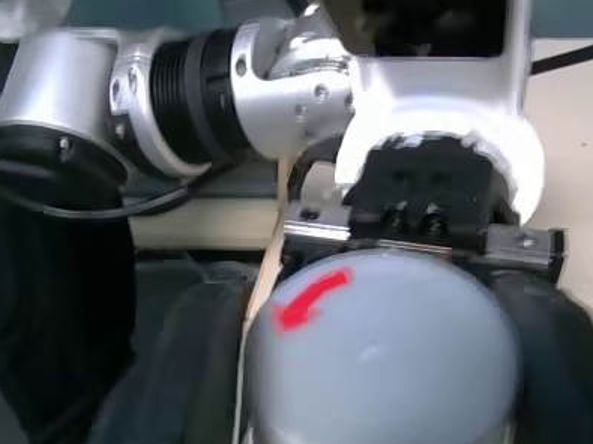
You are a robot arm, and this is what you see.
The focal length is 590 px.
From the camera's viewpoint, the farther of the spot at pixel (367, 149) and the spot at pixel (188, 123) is the spot at pixel (188, 123).
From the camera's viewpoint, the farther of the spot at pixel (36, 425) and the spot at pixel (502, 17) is the spot at pixel (36, 425).
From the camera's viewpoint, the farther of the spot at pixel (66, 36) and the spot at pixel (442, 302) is the spot at pixel (66, 36).
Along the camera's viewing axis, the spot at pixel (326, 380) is 10.2 cm out.
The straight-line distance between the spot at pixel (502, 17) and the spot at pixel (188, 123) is 13.1 cm.
